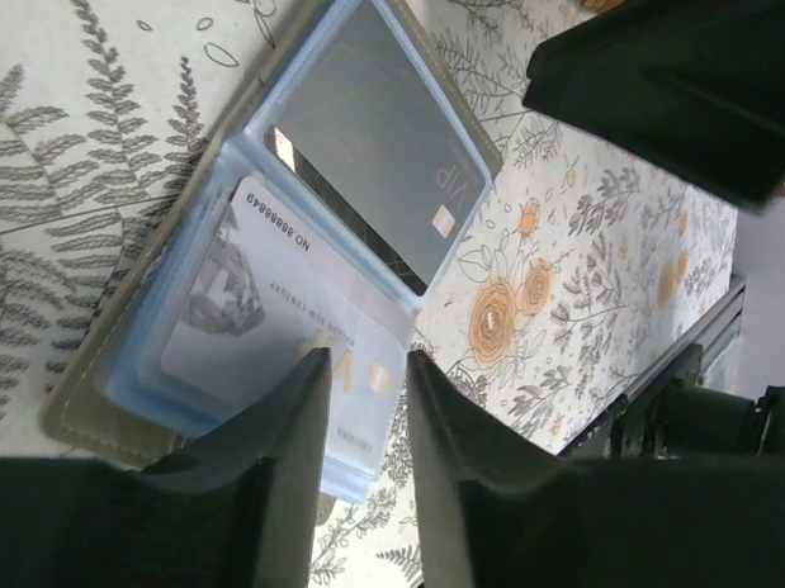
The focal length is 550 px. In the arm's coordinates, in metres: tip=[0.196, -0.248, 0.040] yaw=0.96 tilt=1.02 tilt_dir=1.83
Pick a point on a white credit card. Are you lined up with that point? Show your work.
White credit card: at (282, 302)
Spot straight below the gripper: (292, 336)
Offset right in the picture ≈ -0.016 m
Offset up in the picture ≈ 0.016 m
Picture right, in the arm's axes = (cos(yaw), sin(yaw)) = (cos(0.96), sin(0.96)) = (0.574, 0.819)
Picture up, in the arm's axes = (-sin(yaw), cos(yaw)) = (-0.819, 0.574)
Move = offset right × picture right + offset up × picture up = -0.016 × (0.574, 0.819) + 0.016 × (-0.819, 0.574) = (-0.022, -0.004) m
Goal = tip + move = (0.196, -0.248) + (-0.022, -0.004) = (0.174, -0.252) m
Length of the move = √((-0.022)² + (-0.004)²) = 0.022 m
Lined up (within 0.02 m)? 0.022 ≥ 0.02, so no
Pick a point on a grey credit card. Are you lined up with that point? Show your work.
Grey credit card: at (364, 138)
Spot straight below the gripper: (292, 336)
Offset right in the picture ≈ 0.019 m
Offset up in the picture ≈ 0.062 m
Picture right, in the arm's axes = (cos(yaw), sin(yaw)) = (cos(0.96), sin(0.96)) = (0.574, 0.819)
Picture up, in the arm's axes = (-sin(yaw), cos(yaw)) = (-0.819, 0.574)
Move = offset right × picture right + offset up × picture up = 0.019 × (0.574, 0.819) + 0.062 × (-0.819, 0.574) = (-0.040, 0.051) m
Goal = tip + move = (0.196, -0.248) + (-0.040, 0.051) = (0.156, -0.197) m
Length of the move = √((-0.040)² + 0.051²) = 0.065 m
Lined up (within 0.02 m)? 0.065 ≥ 0.02, so no
